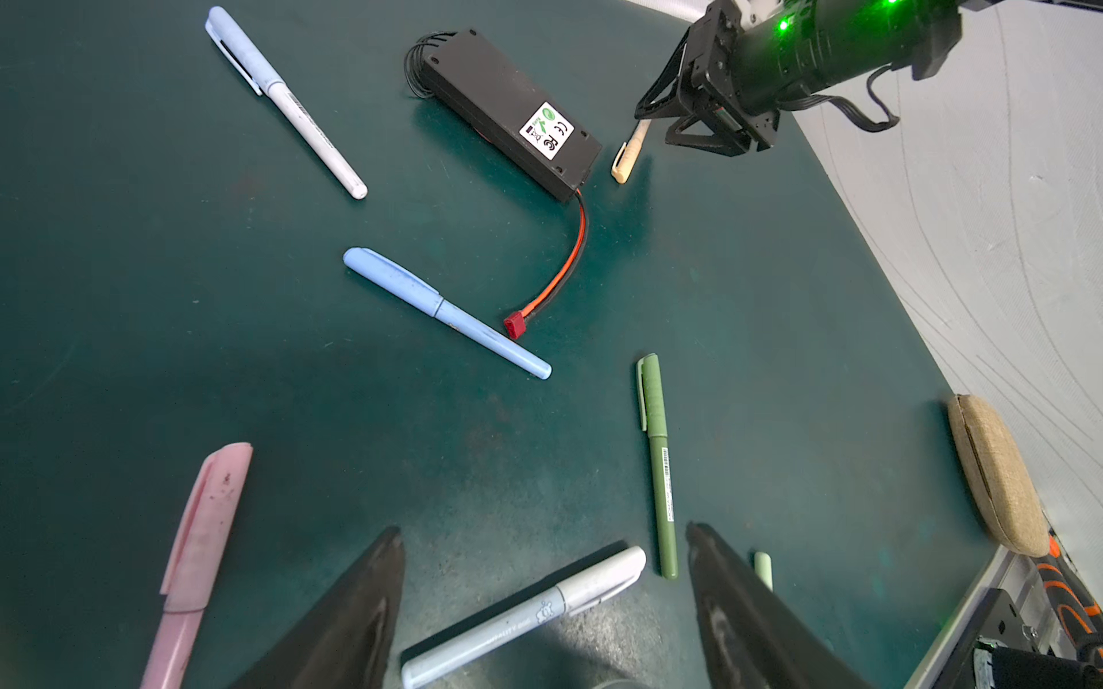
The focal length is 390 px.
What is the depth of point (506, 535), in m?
0.21
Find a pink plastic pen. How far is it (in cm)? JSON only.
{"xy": [212, 503], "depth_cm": 15.7}
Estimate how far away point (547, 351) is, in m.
0.27
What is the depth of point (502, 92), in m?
0.30
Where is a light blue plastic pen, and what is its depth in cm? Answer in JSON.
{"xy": [365, 262], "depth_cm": 22.2}
